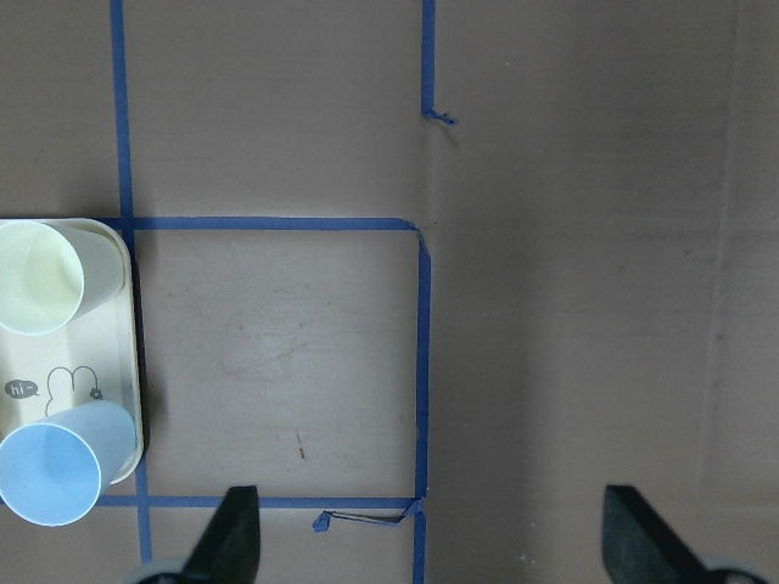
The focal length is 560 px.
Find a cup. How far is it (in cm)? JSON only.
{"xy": [61, 461], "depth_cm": 45.1}
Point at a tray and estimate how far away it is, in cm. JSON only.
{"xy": [74, 365], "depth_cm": 47.1}
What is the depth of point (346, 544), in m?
0.492
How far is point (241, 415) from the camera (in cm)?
47.7
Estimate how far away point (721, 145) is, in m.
0.446
